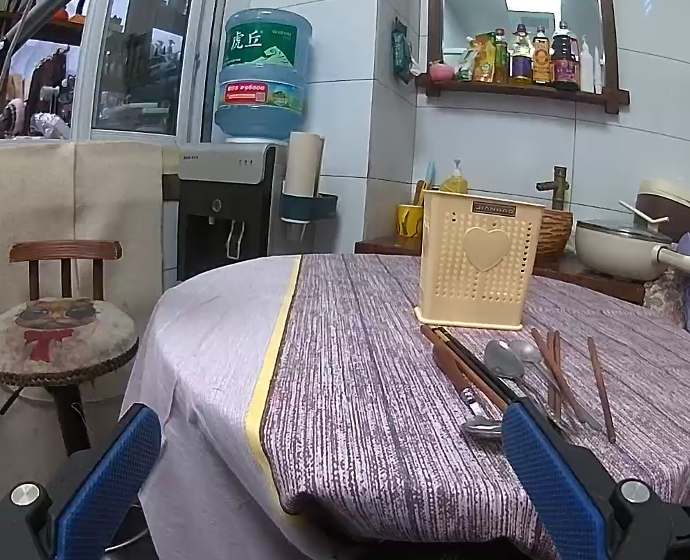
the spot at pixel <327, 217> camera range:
1135 millimetres
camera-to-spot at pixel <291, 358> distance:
358 millimetres
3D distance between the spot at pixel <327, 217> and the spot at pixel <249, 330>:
754 millimetres
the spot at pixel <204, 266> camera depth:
1161 millimetres
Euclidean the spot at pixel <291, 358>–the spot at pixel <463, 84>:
1270 millimetres
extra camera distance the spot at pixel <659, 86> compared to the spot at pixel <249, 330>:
629 millimetres
